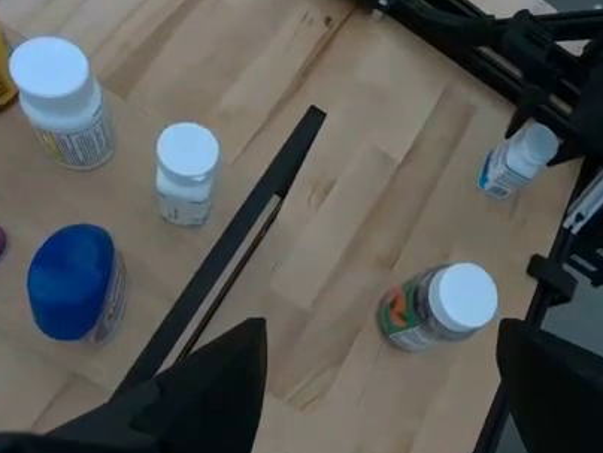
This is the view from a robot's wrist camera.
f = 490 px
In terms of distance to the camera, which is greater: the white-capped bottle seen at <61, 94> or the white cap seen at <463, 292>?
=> The white cap.
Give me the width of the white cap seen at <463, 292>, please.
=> 5 cm.
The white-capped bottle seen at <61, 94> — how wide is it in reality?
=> 5 cm.
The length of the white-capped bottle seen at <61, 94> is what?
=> 10 cm.
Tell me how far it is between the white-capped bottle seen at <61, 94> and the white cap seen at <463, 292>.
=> 30 cm.
